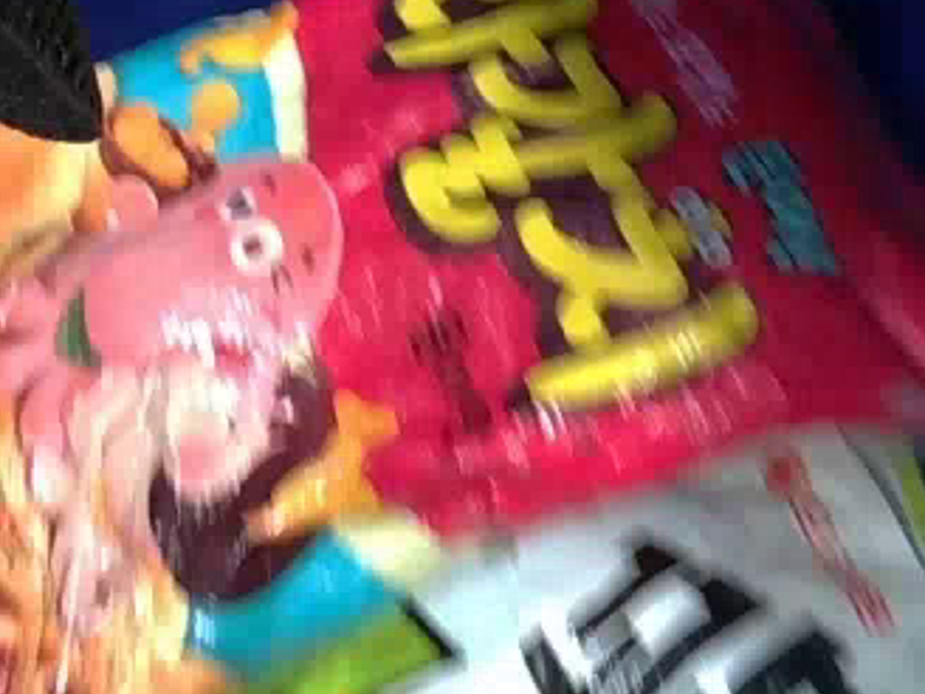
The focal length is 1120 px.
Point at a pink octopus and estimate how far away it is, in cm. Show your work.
Pixel: (150, 342)
Opposite edges: (29, 474), (328, 192)
Span in pixels = sqrt((328 - 29)^2 + (474 - 192)^2) = 411 px
Real span: about 8.1 cm
Distance from the camera = focal length * real span / span in pixels = 1120 * 8.1 / 411 = 22.1 cm
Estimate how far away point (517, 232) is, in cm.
20.9
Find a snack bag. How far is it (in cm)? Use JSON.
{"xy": [458, 238], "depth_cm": 21.1}
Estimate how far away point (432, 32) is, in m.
0.229
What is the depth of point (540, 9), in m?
0.231
